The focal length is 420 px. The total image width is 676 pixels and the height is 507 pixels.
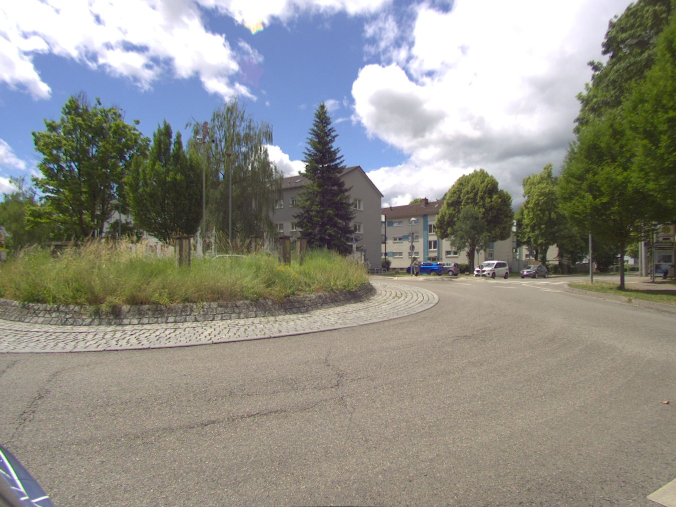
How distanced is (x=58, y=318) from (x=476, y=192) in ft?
173

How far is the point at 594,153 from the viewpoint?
1672cm

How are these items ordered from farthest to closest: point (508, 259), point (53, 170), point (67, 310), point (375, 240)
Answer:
point (508, 259) → point (375, 240) → point (53, 170) → point (67, 310)

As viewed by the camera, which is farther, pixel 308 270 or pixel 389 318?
pixel 308 270

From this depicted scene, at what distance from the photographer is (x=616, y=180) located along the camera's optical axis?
14960 millimetres

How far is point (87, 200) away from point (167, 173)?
64.2 feet

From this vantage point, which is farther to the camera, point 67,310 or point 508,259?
point 508,259

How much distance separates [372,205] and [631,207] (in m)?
37.6

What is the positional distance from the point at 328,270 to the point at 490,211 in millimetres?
45902

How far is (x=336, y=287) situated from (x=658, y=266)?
1180 inches

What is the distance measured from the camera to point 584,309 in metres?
12.1

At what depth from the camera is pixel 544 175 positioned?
67757 mm

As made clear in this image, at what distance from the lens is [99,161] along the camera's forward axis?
37963 mm

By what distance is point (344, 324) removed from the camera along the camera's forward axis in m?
9.23

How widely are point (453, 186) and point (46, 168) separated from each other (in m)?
47.6

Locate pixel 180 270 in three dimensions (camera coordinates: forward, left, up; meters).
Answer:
(11.04, 4.11, -0.43)

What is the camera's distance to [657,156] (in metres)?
10.7

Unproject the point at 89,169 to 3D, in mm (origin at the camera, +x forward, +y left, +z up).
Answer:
(37569, 22093, 7254)

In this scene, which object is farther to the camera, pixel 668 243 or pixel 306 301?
pixel 668 243

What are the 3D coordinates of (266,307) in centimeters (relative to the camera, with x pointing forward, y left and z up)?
(984, 167, -122)

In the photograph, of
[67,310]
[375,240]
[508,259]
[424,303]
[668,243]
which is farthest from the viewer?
[508,259]

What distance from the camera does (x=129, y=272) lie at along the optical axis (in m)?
10.5

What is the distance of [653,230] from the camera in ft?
52.4
